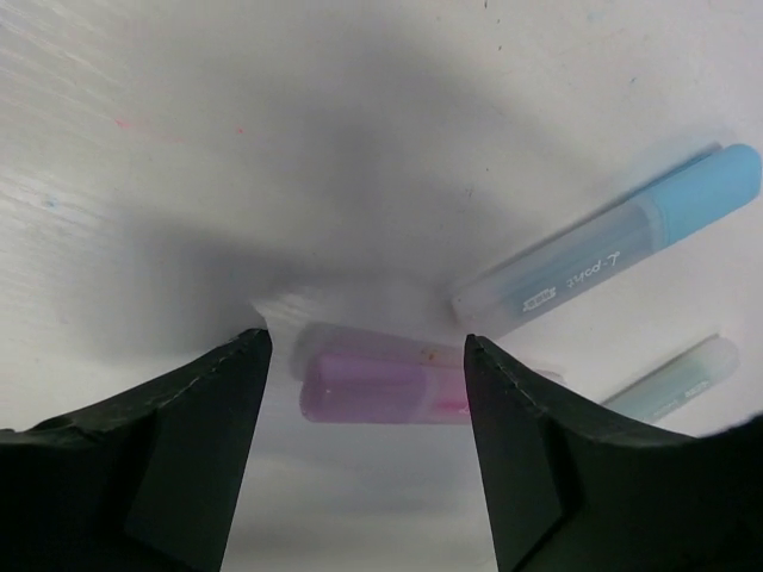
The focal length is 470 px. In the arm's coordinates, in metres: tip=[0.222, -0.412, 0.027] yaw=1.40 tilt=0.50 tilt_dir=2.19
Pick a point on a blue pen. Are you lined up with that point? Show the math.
Blue pen: pixel (719, 184)
Where the gripper would land: (351, 323)
Gap right in the picture ≈ 0.126 m
Gap up in the picture ≈ 0.041 m
Picture right, in the arm's axes = (cos(yaw), sin(yaw)) = (cos(1.40), sin(1.40)) = (0.170, 0.985)
Picture up, in the arm's axes = (-sin(yaw), cos(yaw)) = (-0.985, 0.170)
Move = gap right · picture right + gap up · picture up = 0.126 · (0.170, 0.985) + 0.041 · (-0.985, 0.170) = (-0.019, 0.131) m
Target = tip + move = (0.222, -0.412) + (-0.019, 0.131) = (0.203, -0.281) m
Distance to move = √((-0.019)² + 0.131²) = 0.132 m
Lined up (within 0.02 m)? 0.132 ≥ 0.02, so no
